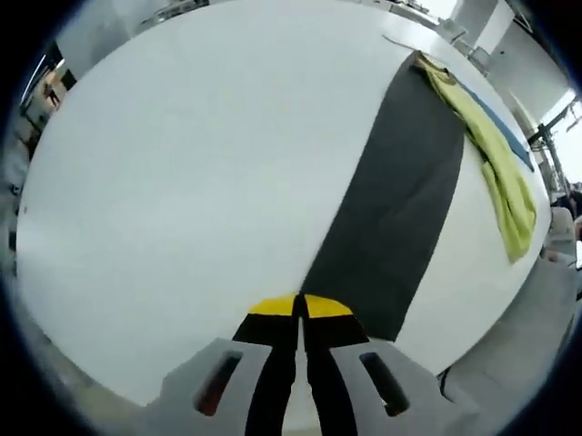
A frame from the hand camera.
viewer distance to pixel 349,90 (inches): 7.8
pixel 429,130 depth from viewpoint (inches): 7.1
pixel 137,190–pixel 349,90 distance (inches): 10.5
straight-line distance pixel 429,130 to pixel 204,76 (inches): 12.1
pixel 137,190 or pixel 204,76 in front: pixel 137,190
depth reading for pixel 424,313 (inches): 5.2
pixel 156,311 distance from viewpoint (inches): 4.6
